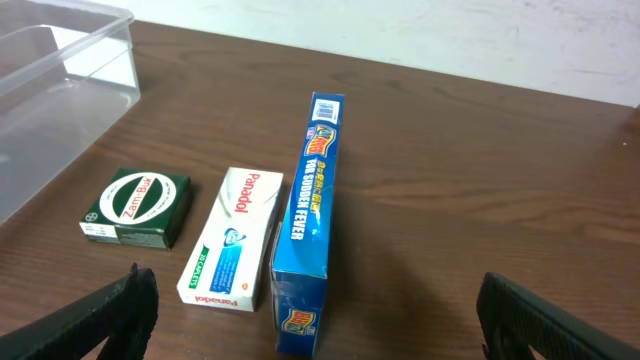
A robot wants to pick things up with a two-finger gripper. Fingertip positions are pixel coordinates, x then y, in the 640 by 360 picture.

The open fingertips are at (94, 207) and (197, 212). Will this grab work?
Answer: Yes

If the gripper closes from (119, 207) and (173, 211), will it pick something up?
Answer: No

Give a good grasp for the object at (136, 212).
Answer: [[144, 258], [193, 182]]

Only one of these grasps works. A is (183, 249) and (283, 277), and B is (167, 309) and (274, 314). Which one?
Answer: A

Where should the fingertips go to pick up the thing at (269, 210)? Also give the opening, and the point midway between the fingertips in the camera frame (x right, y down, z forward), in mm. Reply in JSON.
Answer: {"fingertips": [[198, 230], [283, 244]], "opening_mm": 71, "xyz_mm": [-62, 48, 266]}

